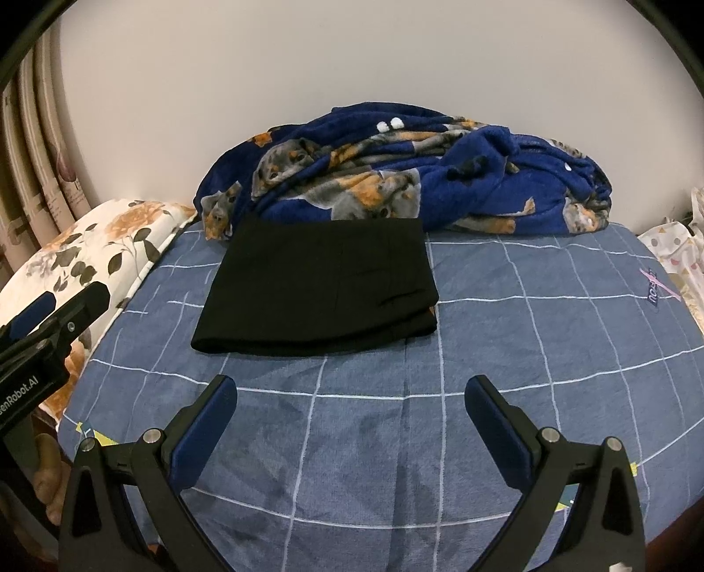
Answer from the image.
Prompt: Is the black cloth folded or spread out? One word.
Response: Folded

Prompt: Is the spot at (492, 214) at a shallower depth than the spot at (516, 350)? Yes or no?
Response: No

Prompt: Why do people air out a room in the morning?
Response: Opening a window lets stale, humid air out and fresh air in.

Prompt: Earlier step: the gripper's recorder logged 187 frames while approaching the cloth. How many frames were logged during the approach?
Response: 187 frames

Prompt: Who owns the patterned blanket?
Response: Can't tell from the photo

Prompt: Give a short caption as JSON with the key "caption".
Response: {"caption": "Black cloth and a blue patterned blanket on a blue checked sheet"}

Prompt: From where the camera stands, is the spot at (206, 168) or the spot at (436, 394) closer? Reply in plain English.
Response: Going with the spot at (436, 394).

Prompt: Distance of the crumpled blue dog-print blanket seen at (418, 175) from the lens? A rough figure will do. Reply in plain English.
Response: The crumpled blue dog-print blanket seen at (418, 175) sits about 36 centimeters away.

